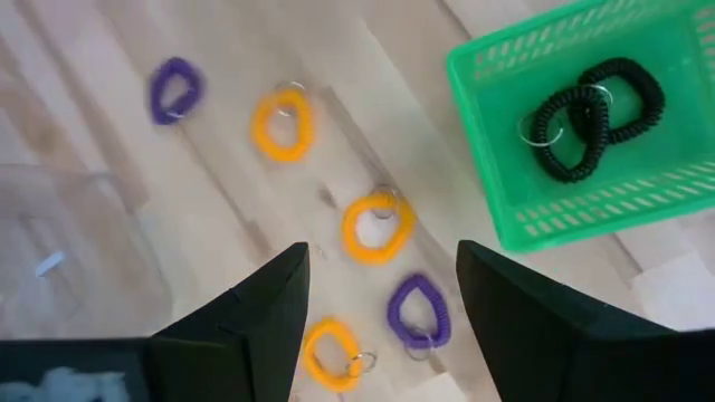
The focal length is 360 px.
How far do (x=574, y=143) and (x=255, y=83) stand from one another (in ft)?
0.736

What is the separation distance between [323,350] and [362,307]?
0.050 metres

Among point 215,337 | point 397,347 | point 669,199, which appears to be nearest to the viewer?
point 215,337

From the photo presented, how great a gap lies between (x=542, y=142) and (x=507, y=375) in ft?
0.592

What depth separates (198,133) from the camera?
290 mm

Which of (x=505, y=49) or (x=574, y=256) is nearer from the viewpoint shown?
(x=505, y=49)

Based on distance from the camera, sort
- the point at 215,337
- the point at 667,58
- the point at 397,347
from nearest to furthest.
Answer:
the point at 215,337 → the point at 667,58 → the point at 397,347

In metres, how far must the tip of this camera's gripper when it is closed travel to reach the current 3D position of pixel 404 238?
0.152

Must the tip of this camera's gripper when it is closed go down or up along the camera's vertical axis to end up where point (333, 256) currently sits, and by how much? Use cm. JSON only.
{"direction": "down", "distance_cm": 2.4}

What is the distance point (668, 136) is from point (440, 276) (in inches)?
6.42

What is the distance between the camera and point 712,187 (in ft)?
0.590

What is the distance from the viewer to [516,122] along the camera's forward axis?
0.234 m

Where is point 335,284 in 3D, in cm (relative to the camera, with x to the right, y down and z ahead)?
(-1.5, 6.5, 27.8)

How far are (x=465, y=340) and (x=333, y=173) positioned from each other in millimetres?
154

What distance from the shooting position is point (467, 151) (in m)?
0.246

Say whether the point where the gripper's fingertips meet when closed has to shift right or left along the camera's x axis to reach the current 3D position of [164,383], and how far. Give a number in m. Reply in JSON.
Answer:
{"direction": "left", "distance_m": 0.030}

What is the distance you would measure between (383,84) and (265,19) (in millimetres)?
102

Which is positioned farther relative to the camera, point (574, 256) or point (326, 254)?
point (326, 254)

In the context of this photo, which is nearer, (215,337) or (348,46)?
(215,337)

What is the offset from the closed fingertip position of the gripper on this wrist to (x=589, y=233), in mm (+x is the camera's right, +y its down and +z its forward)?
(108, -1, 74)

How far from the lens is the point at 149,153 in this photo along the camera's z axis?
0.302 metres

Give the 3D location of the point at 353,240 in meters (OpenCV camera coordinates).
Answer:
(-0.002, 0.030, 0.269)

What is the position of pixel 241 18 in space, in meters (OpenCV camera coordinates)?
(-0.085, -0.135, 0.270)

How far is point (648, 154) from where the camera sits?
0.219m

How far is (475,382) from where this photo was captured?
0.862 ft

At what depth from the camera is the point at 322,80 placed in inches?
10.33

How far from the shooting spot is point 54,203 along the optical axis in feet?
1.087
